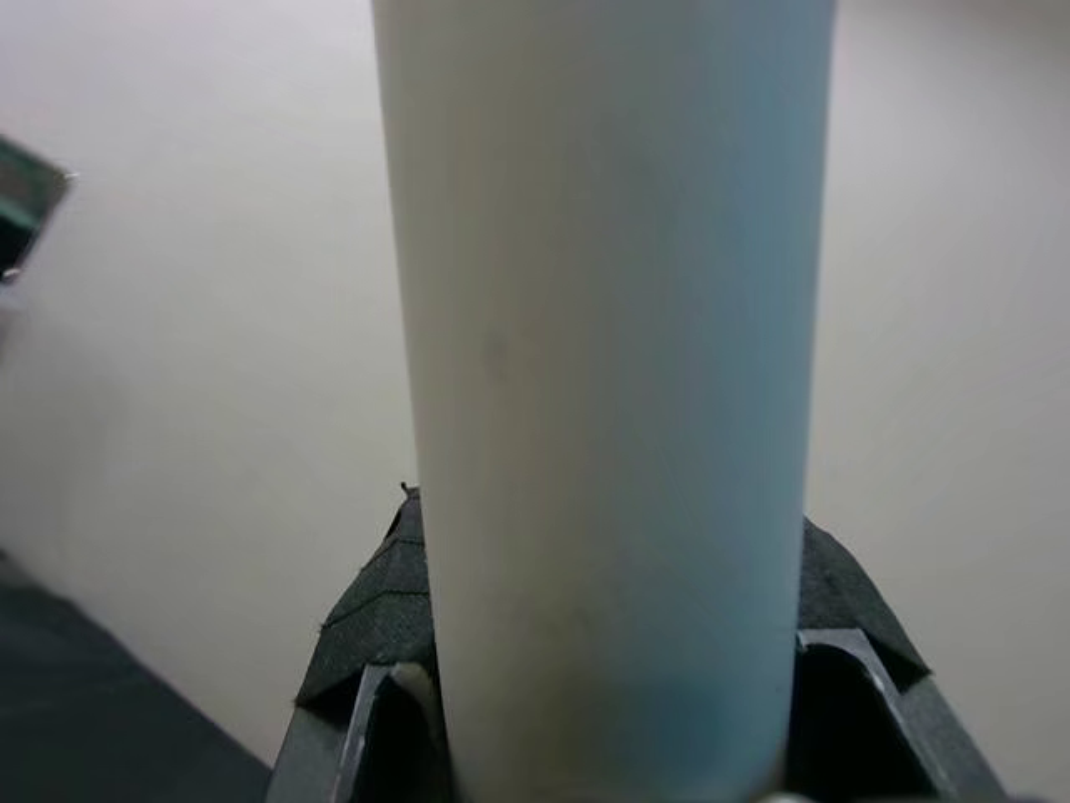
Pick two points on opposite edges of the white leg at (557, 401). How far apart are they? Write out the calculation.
True size ≈ 3.6 cm
Opposite edges: (413, 401), (810, 401)
Apparent size = 810 − 413 = 397 px
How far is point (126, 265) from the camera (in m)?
0.79
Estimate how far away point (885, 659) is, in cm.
6.5
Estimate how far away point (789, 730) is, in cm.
6.5
